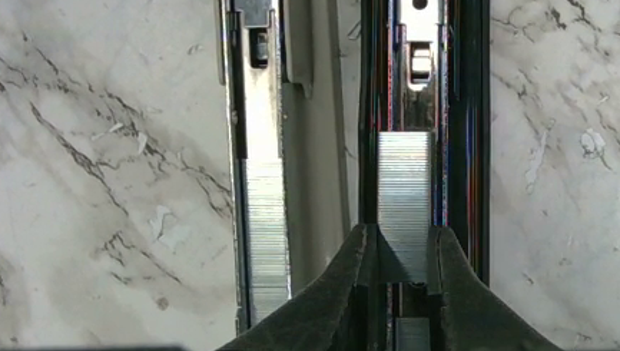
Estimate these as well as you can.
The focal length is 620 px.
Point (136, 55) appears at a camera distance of 212 mm.
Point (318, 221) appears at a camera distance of 197 mm.
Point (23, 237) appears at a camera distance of 232 mm.
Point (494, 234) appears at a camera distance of 187 mm.
